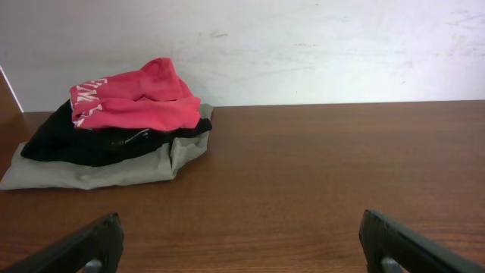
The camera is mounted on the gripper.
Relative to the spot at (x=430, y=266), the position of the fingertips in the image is higher.
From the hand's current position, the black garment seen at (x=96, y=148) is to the left.
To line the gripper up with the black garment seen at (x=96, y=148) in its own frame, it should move 23.0 cm left and 11.2 cm down.
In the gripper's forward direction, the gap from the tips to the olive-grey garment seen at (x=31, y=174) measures 23.3 cm.
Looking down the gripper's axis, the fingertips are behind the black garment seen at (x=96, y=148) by 26.5 cm.
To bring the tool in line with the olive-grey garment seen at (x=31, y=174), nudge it left.
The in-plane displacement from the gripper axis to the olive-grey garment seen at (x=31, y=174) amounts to 31.9 cm left and 13.9 cm down.
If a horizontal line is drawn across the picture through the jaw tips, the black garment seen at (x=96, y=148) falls above it.
